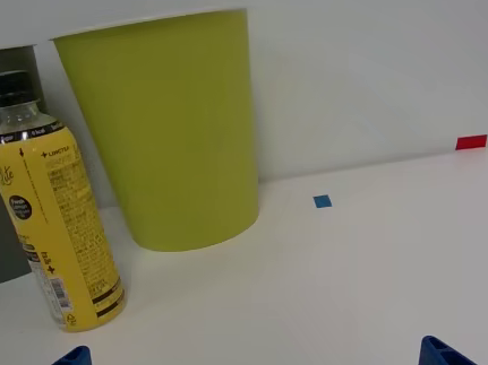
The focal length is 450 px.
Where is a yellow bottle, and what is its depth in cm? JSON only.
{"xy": [43, 181], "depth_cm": 31.5}
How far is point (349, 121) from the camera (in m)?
0.612
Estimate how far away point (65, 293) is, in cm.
35.1
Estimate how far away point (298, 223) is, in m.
0.502
